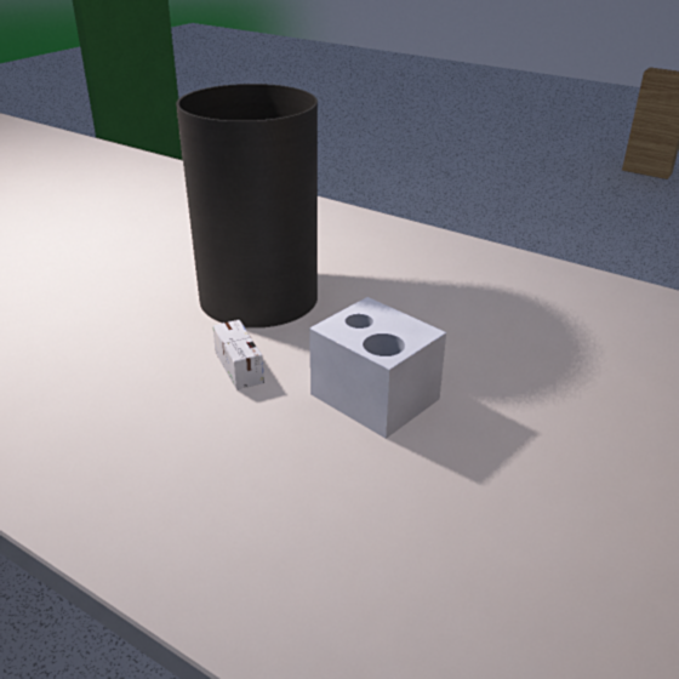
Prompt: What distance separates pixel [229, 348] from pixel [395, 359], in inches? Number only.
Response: 6.6

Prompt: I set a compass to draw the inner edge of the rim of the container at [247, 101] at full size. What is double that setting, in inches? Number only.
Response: 5.1

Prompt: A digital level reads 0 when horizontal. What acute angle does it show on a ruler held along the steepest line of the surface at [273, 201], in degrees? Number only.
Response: 90

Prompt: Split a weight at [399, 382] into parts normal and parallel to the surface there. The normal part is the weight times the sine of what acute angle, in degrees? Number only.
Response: 0

